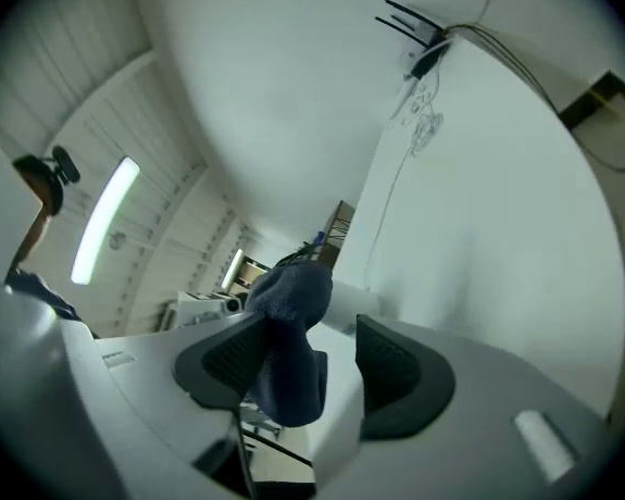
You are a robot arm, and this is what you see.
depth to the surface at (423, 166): 23 centimeters
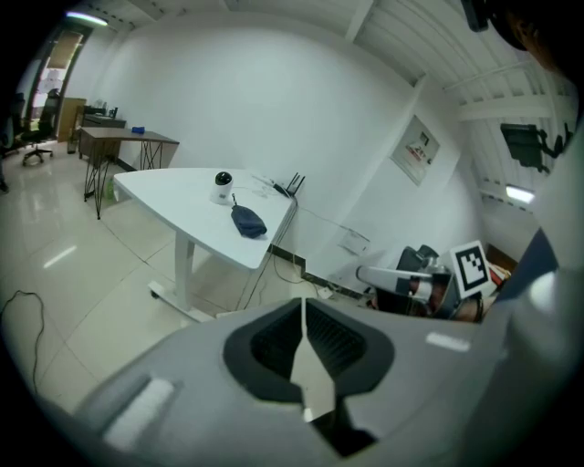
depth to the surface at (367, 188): 115 centimeters
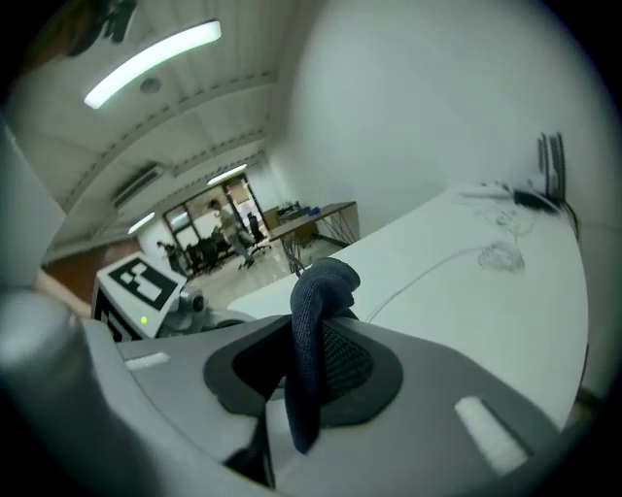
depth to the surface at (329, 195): 185 centimeters
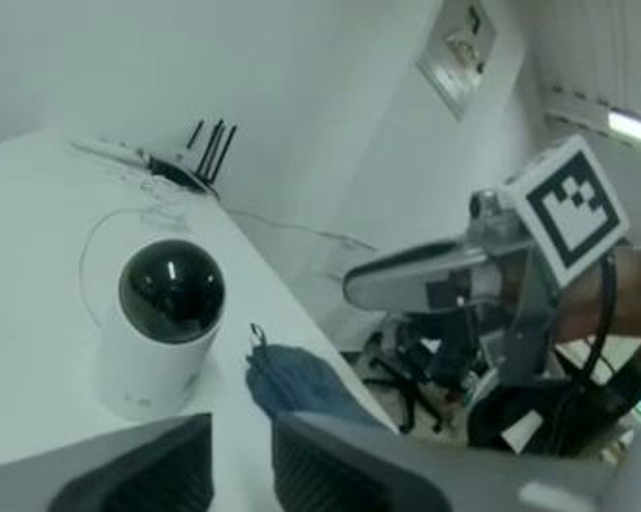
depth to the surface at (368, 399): 31 centimeters
